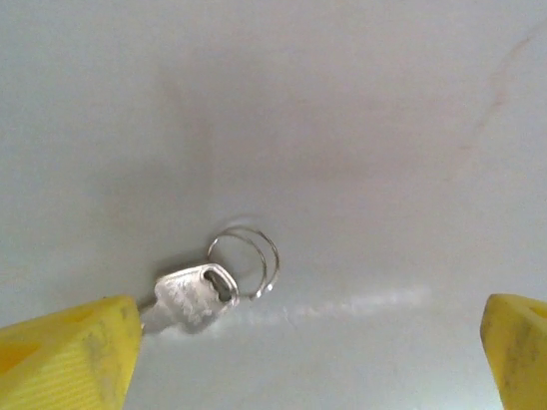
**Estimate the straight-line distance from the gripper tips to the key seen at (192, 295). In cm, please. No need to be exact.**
5 cm

